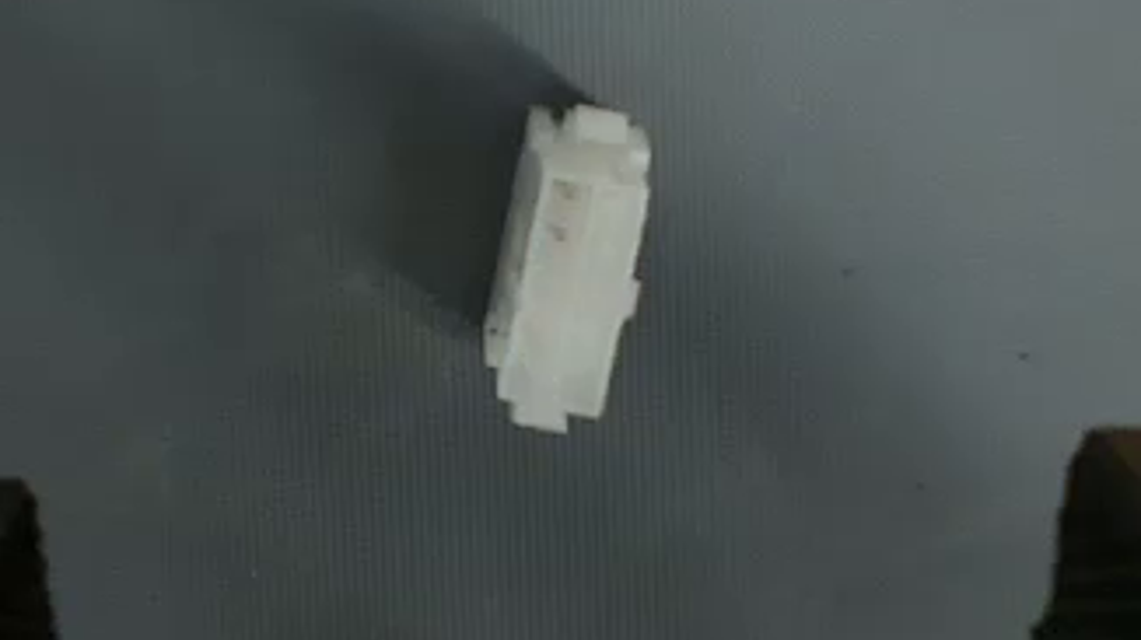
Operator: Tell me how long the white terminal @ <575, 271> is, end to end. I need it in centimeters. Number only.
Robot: 3.2
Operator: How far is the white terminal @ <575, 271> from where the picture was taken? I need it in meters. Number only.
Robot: 0.200
